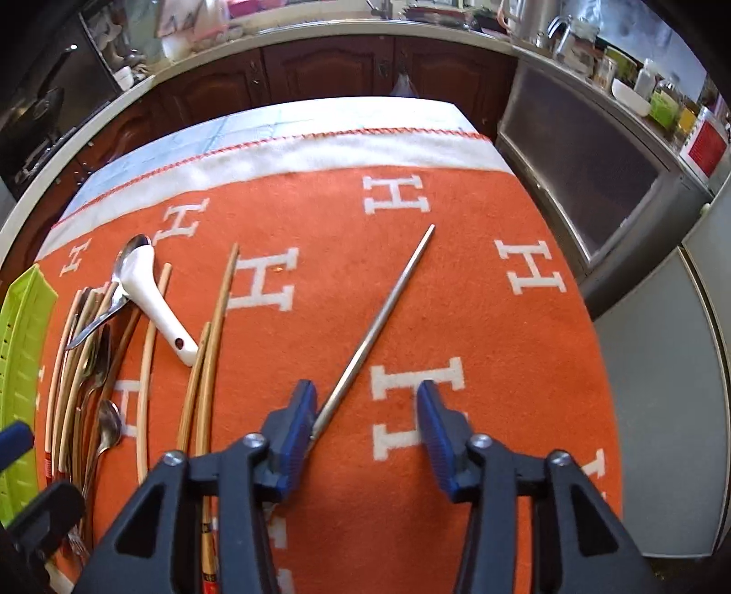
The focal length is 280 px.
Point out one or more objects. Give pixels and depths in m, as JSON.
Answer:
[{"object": "metal chopstick", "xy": [379, 320], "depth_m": 0.142}]

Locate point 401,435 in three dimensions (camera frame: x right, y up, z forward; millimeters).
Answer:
(16, -55, 118)

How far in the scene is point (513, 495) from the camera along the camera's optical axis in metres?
0.052

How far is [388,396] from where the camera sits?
0.414 feet

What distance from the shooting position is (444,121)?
26.8 cm

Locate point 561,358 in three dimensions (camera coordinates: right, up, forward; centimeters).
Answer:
(11.3, -2.5, 13.3)

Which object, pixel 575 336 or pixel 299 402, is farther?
pixel 575 336

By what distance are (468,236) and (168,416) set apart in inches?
8.39

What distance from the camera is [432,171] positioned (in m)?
0.206

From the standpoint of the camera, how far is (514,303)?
5.87 inches

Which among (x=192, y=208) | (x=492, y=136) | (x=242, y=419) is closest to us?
(x=242, y=419)

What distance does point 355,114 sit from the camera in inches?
10.63

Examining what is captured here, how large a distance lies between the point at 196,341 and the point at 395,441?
0.119 meters

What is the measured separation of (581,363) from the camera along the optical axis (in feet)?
0.429

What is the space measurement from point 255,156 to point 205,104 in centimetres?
70.7

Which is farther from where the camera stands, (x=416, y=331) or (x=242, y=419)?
(x=416, y=331)

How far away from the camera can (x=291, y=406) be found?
96mm

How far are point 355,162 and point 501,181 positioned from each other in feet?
0.424
